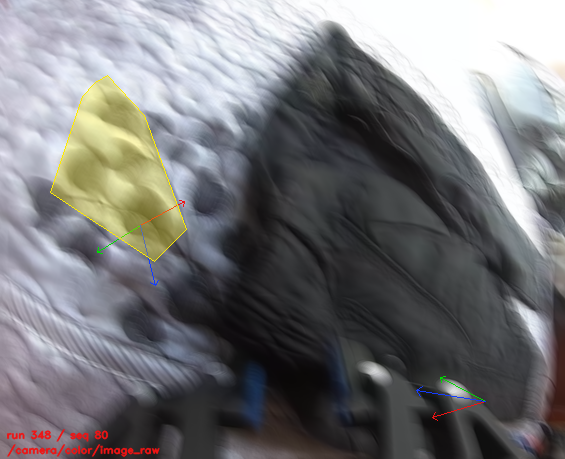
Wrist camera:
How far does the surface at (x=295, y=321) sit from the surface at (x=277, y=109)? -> 12.3 cm.
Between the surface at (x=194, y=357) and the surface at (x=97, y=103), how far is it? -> 14.0 cm.
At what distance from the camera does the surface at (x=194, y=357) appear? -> 10.5 cm.
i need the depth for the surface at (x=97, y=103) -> 10.5 cm.
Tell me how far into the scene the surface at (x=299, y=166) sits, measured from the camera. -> 14.0 cm.
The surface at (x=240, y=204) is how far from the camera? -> 13.3 cm.
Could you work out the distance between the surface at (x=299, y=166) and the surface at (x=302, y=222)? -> 3.8 cm.
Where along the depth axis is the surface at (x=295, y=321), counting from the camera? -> 9.2 cm.
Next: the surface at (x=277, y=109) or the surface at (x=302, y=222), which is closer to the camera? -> The surface at (x=302, y=222).
